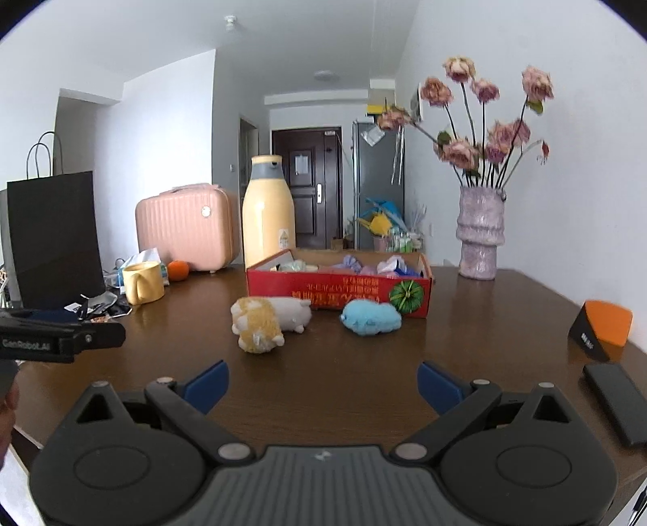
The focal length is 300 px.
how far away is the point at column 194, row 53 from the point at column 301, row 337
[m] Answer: 3.558
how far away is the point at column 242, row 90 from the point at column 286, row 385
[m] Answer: 4.188
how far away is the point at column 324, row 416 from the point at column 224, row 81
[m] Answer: 3.698
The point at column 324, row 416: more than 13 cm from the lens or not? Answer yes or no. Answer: Yes.
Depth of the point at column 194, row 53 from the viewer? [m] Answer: 2.312
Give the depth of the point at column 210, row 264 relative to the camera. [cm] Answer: 80.0
